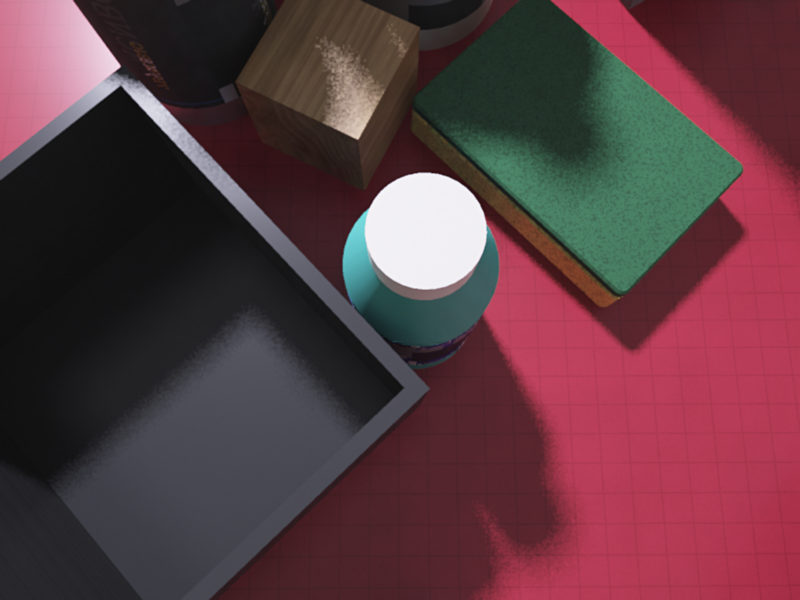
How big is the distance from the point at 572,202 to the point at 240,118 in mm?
142

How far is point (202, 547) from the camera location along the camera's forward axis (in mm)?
247

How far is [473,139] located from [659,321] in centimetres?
10.3

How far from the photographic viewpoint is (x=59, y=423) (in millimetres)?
257

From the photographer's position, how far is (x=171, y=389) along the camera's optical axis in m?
0.259

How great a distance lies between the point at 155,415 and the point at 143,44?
5.25 inches

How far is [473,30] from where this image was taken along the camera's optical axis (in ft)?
0.970

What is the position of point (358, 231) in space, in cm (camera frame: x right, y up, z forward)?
(-1.2, 2.0, 19.4)

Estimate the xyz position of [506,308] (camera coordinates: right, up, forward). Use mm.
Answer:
(42, -3, 270)

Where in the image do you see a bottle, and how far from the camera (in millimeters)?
[422,267], 166 millimeters

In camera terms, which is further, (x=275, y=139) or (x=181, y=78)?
(x=275, y=139)

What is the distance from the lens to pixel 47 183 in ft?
0.688

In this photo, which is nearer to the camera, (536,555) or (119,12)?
(119,12)

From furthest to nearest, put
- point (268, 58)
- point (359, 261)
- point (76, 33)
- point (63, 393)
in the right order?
point (76, 33) → point (63, 393) → point (268, 58) → point (359, 261)

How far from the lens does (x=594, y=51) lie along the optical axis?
10.43 inches

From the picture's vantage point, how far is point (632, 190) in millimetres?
253

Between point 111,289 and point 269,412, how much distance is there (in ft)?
0.264

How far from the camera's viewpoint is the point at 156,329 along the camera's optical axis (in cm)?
26.4
